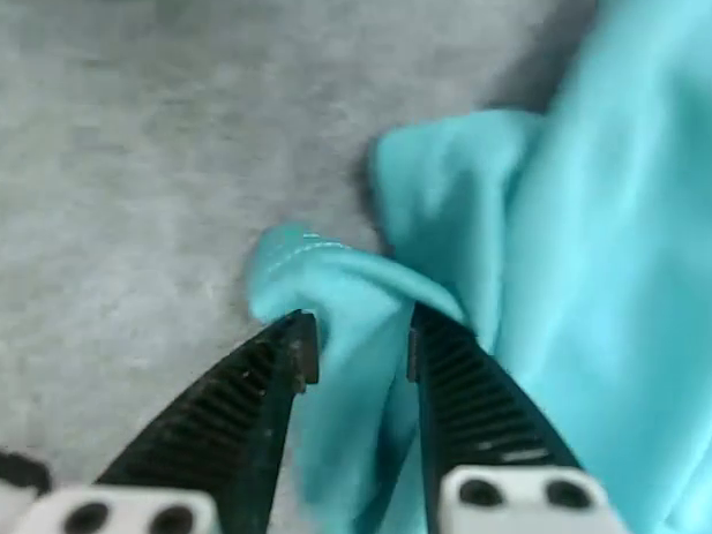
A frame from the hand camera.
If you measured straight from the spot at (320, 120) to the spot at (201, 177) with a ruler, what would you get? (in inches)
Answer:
1.2
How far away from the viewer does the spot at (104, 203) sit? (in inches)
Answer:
4.8
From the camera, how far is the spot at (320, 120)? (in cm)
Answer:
11.7
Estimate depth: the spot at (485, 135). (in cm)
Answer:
12.1
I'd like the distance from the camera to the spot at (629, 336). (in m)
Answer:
0.140
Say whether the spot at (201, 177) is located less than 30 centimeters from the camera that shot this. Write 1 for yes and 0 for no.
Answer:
1
